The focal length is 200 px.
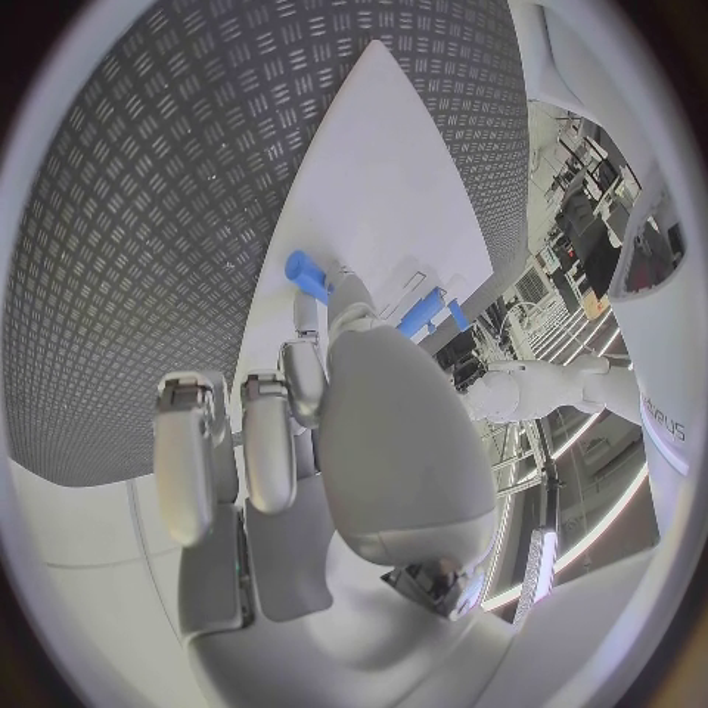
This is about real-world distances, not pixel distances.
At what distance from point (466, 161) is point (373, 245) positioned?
0.288 feet

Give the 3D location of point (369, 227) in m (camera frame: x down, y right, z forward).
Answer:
(-0.063, 0.014, 0.116)

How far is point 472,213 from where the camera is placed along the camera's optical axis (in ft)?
0.487

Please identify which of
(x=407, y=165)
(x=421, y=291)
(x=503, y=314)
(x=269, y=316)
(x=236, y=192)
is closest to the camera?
(x=236, y=192)

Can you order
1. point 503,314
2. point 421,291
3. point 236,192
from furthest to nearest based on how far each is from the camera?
point 503,314 > point 421,291 > point 236,192

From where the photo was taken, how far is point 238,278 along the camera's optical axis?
0.102 m

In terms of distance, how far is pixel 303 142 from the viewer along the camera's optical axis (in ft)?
0.213

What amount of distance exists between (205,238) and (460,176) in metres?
0.165

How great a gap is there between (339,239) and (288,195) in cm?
4.1

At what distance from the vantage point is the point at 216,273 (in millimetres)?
92

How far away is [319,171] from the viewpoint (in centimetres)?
7.5

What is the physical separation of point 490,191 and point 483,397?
32.3 cm

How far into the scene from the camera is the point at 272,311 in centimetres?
13.3

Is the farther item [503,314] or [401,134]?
[503,314]

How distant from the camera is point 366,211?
0.345 feet

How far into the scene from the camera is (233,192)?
67 millimetres

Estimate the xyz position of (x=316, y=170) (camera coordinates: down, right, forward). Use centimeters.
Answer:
(-6.6, -1.4, 7.4)

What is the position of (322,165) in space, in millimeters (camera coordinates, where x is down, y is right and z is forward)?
(-67, -11, 74)

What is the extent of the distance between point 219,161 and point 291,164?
3.1 centimetres

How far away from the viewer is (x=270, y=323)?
0.467 ft

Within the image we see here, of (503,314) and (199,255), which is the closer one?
(199,255)

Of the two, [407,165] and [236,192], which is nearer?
[236,192]

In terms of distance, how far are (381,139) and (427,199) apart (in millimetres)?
58
